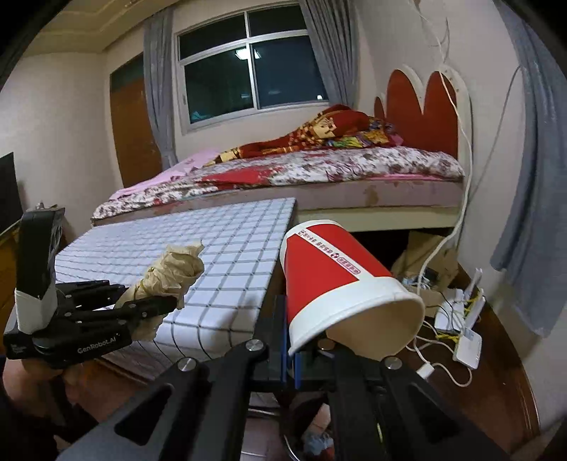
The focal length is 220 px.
Prompt: By what amount is the point at column 151, row 262 deeper than the point at column 356, row 322, in mm? Answer in a sentence.
Response: The point at column 151, row 262 is farther by 310 millimetres.

Prompt: By what amount is the point at column 242, row 99 deeper than the point at column 110, row 265, in mm? Answer in a sentence.
Response: The point at column 242, row 99 is farther by 1434 millimetres.

Prompt: By what amount is the point at column 302, row 100 deeper than the point at column 380, row 112, in mm? Answer in a sentence.
Response: The point at column 302, row 100 is farther by 341 millimetres.

Prompt: Report the depth value at the point at column 459, row 201. Report lengths in mm. Tell me briefly.
Response: Around 680 millimetres.

Prompt: For the log: distance between the point at column 302, row 100 and the point at column 459, row 201, in mm? Tell me briefly.
Response: 1825 millimetres

Prompt: How far do you reckon the point at column 242, row 99 is from the point at column 356, row 322, in mm? Tell me briefly.
Response: Around 2420 millimetres, point to point.

